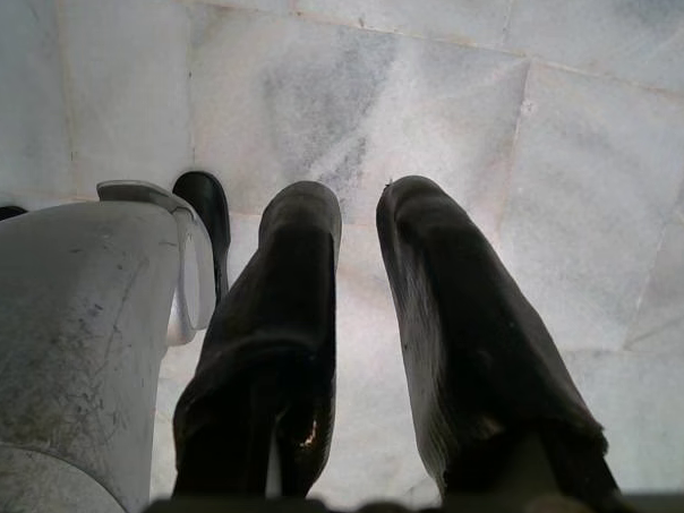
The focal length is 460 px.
[request] Find a tiled floor and give the pixel.
[reply] (439, 112)
[request] Guess how far pixel (580, 32) is from the lens. In inches, please.
[reply] From the viewpoint of this photo, pixel (580, 32) is 24.0 inches away.
[request] How far would I have to move to get from pixel (546, 274) to pixel (405, 80) in a straight line? In inches, please.
[reply] A straight line from pixel (546, 274) to pixel (405, 80) would be 13.8 inches long.
